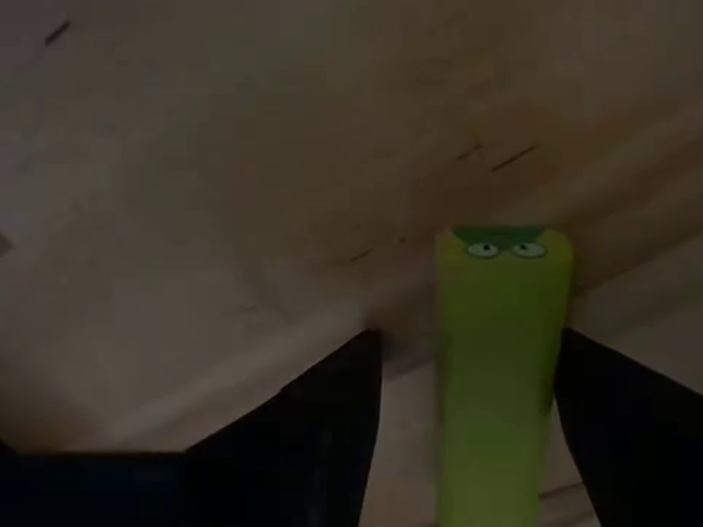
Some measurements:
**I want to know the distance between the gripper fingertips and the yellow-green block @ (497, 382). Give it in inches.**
0.6

